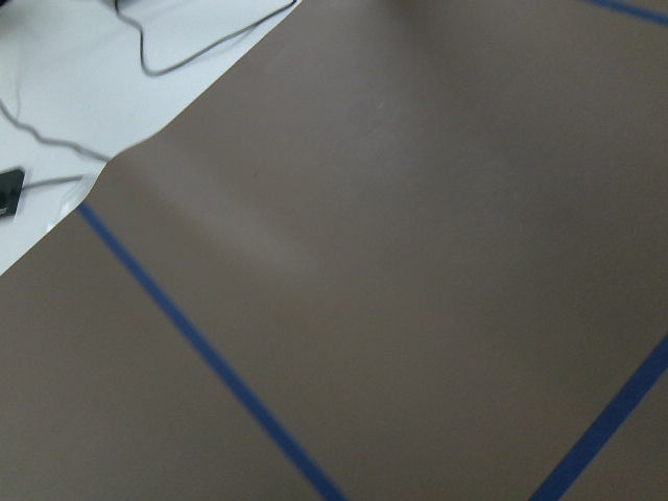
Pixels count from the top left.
> Which is farther from the spot the photo was taken from, the spot at 366,403 or the spot at 299,277?
the spot at 299,277
> Which is farther from the spot the photo was taken from, the spot at 519,382 or the spot at 21,479?
the spot at 21,479
> What's the depth to the spot at 458,351?
0.283 metres
> the depth at the spot at 660,171?
0.294 metres
> From the viewpoint of this shot, is the spot at 506,390 under 0.11 metres away? Write 1 for yes and 0 for no.
0
> Please compute the straight-line distance between the spot at 366,403 and the spot at 458,351.
0.062 metres
